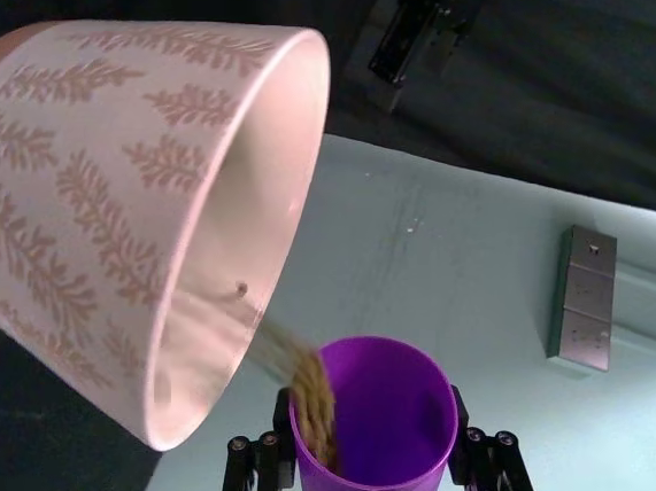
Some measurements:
Operator: please estimate depth for the surface at (648,16)
Robot: 623 mm.
Operator: Range to the leaf-patterned bowl at (120,181)?
Robot: 89 mm.
Operator: Is the surface at (626,110) further back in the scene than the surface at (179,394)? Reply YES or NO.
Robot: YES.
Operator: depth from camera for the cup at (373,415)
Robot: 167 mm.
Operator: Taking depth into account, what's the distance between the leaf-patterned bowl at (120,181) and the cup at (373,415)?
Robot: 123 mm.
Operator: Measure the straight-line distance from the surface at (179,394) to the surface at (555,176).
Robot: 849 mm.
Operator: Are the camera and the surface at (501,363) separated by more than 1000 mm? Reply YES or NO.
Robot: NO.
Operator: What's the depth to the surface at (277,218)?
Robot: 206 mm.
